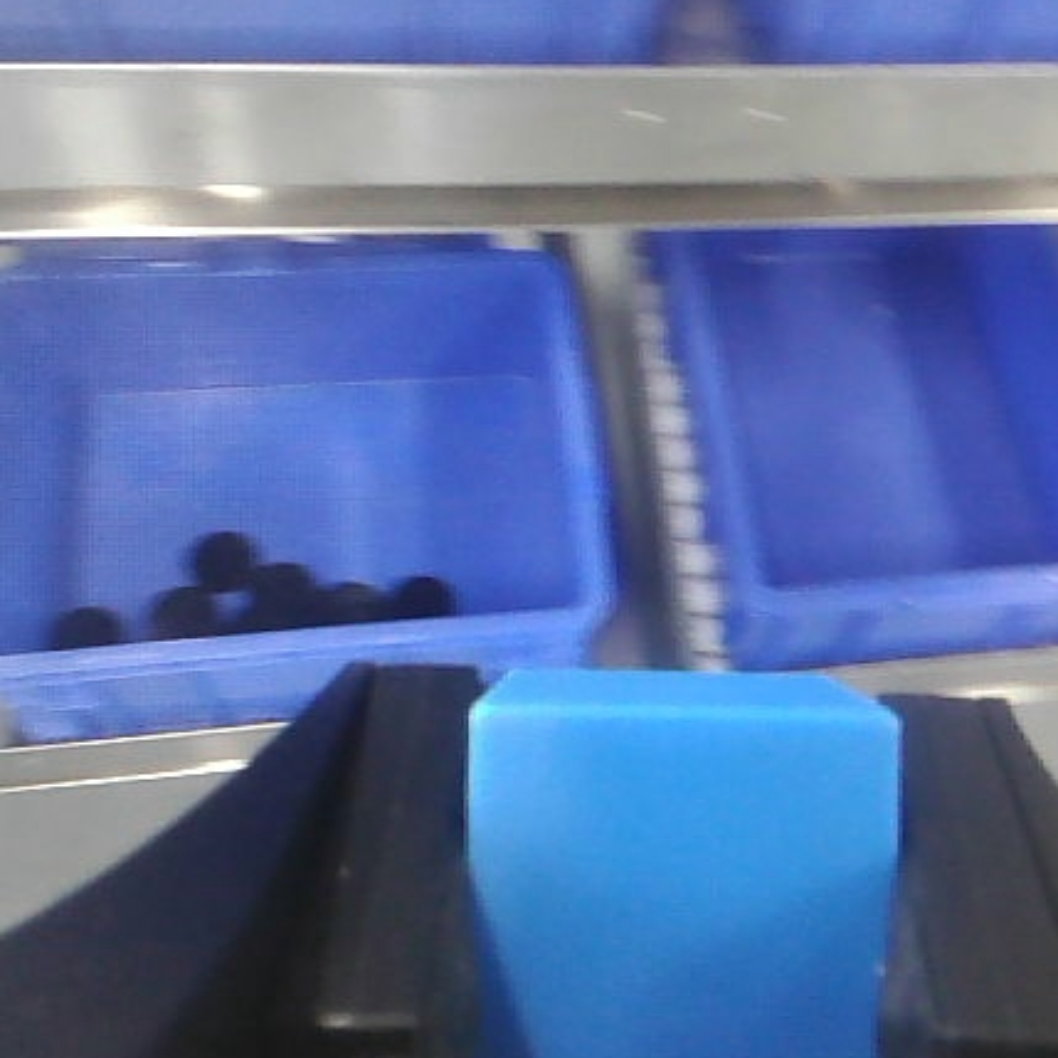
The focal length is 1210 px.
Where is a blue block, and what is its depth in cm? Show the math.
Location: (684, 832)
Edges: (478, 909), (885, 912)
Apparent size = sqrt((885 - 478)^2 + (912 - 909)^2) = 407 px
Real size ≈ 3.2 cm
Distance = focal length * real size / apparent size = 1210 * 3.2 / 407 = 9.5 cm
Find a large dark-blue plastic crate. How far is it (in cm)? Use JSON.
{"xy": [378, 413], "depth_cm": 106.2}
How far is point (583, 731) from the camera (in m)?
0.094
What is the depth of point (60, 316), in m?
0.964
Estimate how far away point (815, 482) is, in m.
1.082
